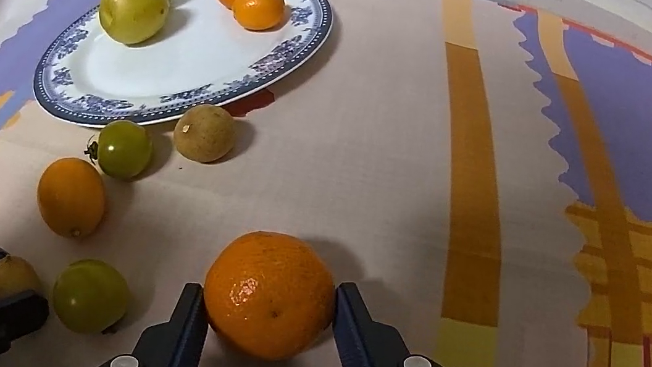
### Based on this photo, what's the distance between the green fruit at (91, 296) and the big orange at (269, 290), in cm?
6.5

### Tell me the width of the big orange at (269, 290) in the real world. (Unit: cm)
3.8

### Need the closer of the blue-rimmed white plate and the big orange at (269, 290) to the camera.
big orange

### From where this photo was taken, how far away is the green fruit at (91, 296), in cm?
11.8

